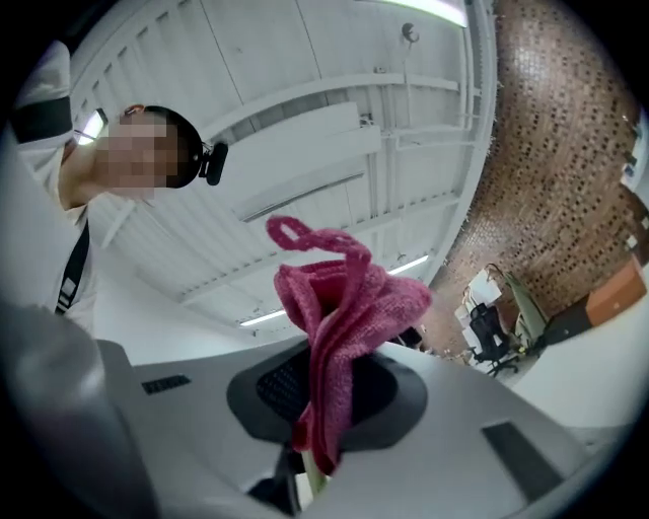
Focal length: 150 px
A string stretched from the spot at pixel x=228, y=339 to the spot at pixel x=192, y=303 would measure 4.8 feet.
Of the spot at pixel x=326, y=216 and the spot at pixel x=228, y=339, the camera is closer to the spot at pixel x=326, y=216.
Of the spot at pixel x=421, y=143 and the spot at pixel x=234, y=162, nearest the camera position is the spot at pixel x=234, y=162.
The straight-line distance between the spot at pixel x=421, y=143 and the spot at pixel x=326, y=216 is 4.9 feet.
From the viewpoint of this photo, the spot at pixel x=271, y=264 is 7.7 feet away.
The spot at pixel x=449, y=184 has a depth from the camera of 7.1 feet.
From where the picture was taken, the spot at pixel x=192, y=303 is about 8.4 feet away.
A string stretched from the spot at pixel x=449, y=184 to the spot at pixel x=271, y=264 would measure 11.1 feet.
